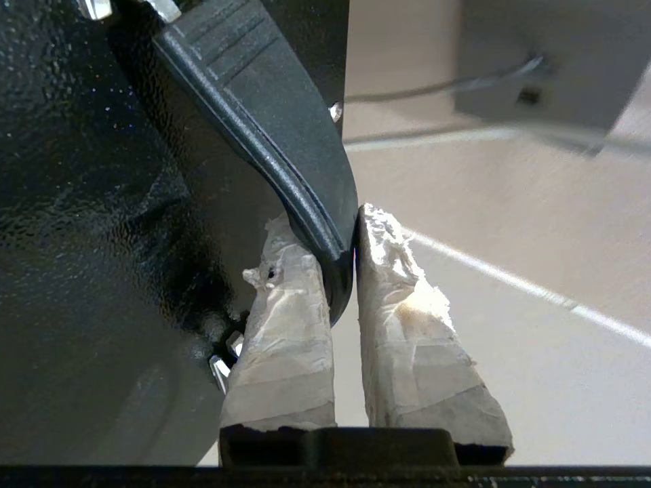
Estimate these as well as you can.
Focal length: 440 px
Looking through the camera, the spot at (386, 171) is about 39 centimeters away.
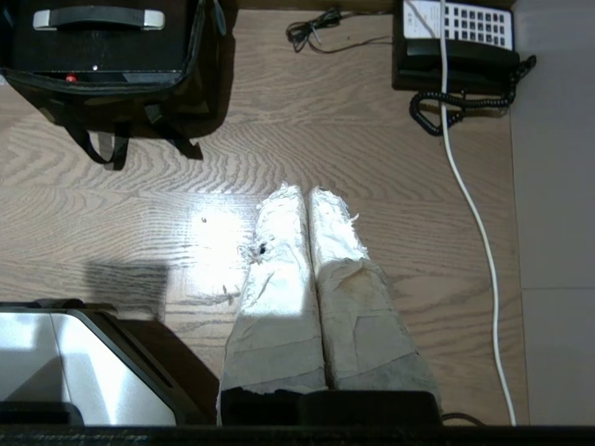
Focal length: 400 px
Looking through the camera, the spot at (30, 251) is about 67 centimeters away.
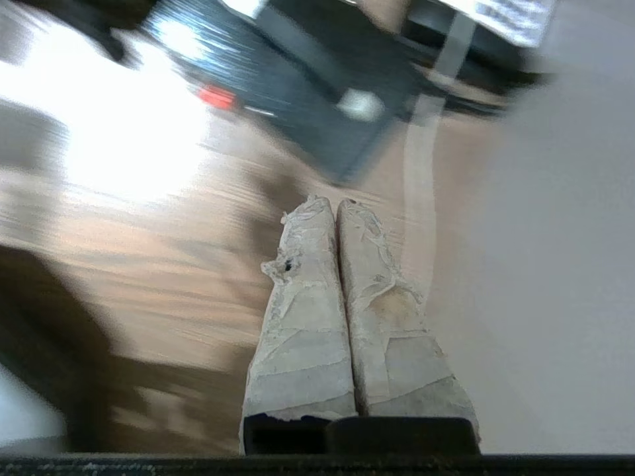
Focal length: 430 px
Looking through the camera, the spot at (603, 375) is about 47 centimeters away.
